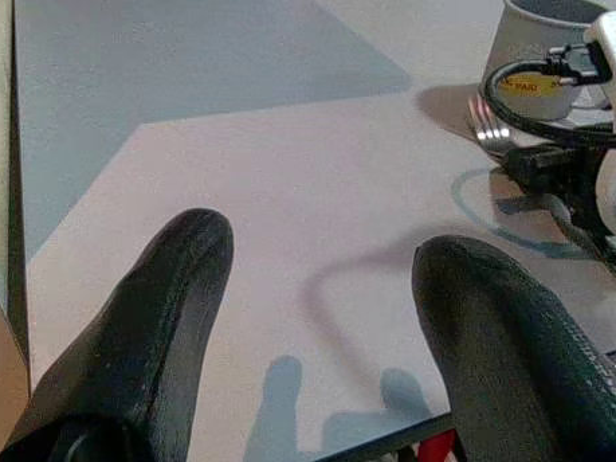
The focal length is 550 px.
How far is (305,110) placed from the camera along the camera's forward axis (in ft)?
1.42

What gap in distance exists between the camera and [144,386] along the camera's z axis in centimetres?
6.1

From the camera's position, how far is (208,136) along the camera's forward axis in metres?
0.40

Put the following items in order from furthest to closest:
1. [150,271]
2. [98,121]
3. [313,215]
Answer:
[98,121] → [313,215] → [150,271]

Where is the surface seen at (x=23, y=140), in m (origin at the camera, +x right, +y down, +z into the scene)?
(-0.199, -0.063, 0.371)

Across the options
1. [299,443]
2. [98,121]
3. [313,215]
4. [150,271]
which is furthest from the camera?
[98,121]

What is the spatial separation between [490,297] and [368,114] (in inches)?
14.70

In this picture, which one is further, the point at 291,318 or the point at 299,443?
the point at 291,318

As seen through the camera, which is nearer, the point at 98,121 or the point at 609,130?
the point at 609,130

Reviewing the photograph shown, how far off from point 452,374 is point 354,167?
11.56 inches

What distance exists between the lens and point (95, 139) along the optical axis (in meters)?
0.38

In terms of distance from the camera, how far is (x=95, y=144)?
0.38 meters

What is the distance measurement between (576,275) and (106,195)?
10.95 inches

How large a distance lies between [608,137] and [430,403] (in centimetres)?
13.0

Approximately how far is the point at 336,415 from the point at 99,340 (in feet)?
0.61

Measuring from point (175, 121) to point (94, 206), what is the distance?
11.1 cm

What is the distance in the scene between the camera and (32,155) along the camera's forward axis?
0.36 meters

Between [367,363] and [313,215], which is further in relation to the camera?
[313,215]

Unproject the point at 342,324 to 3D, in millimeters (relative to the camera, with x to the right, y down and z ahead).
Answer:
(17, 46, 273)

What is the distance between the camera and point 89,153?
36.6 cm

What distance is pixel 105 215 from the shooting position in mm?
318

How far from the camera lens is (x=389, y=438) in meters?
0.23

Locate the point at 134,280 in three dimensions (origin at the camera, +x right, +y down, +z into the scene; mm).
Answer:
(-24, 7, 76)
